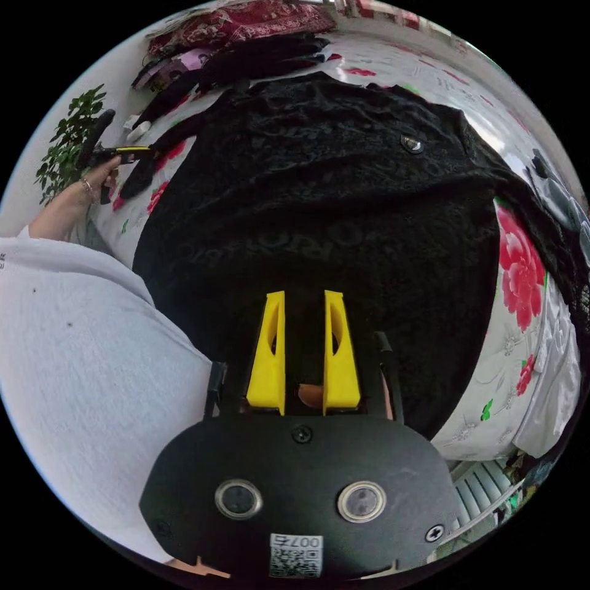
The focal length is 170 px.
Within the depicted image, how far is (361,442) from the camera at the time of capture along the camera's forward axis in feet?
0.133
